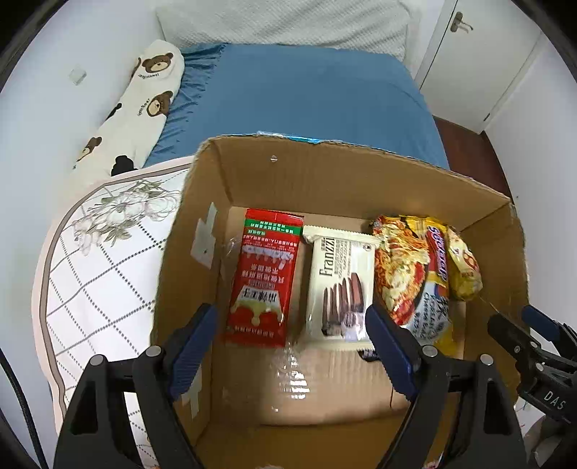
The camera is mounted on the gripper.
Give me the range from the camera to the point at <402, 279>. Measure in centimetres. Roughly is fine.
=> 18 centimetres.
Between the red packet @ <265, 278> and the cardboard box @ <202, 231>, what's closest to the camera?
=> The cardboard box.
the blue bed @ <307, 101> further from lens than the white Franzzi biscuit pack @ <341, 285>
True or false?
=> True.
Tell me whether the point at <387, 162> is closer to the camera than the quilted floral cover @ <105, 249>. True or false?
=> True.
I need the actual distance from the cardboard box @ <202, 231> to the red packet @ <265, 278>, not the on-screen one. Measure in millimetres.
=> 70 millimetres.
